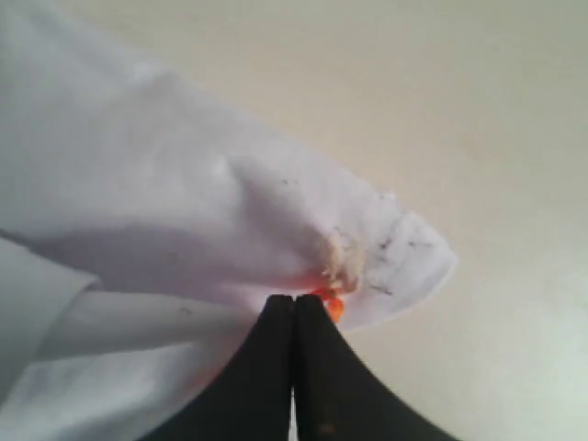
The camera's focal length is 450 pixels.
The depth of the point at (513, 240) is one hundred ninety-four millimetres.
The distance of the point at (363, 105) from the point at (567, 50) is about ninety-eight millimetres.
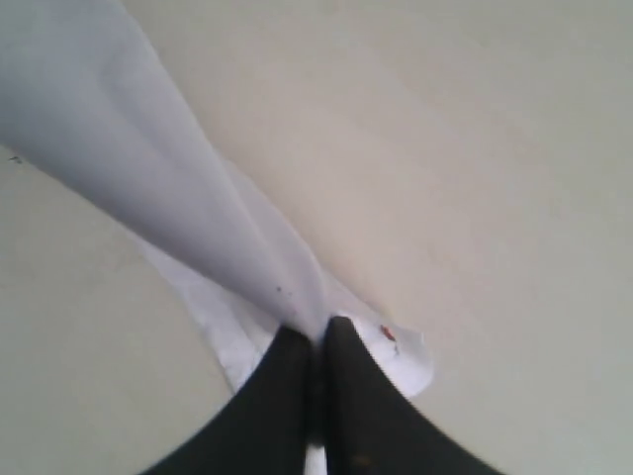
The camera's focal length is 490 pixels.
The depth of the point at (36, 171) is three hundred twenty millimetres.
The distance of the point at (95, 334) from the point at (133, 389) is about forty millimetres.
